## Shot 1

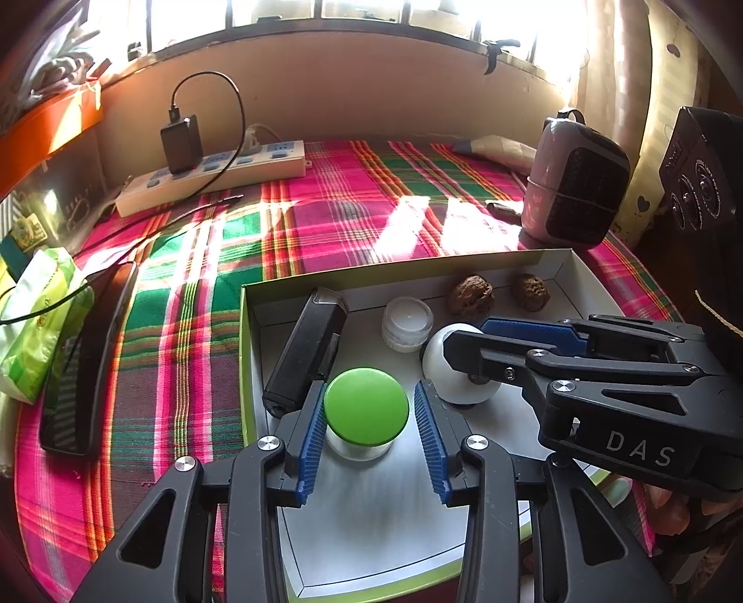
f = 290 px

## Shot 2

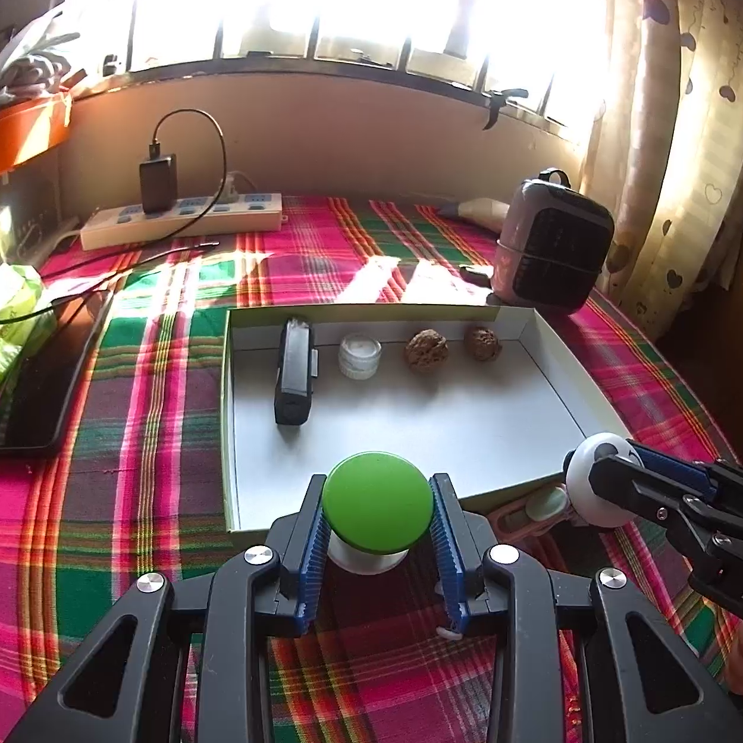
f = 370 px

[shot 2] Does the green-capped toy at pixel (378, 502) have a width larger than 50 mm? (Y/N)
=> N
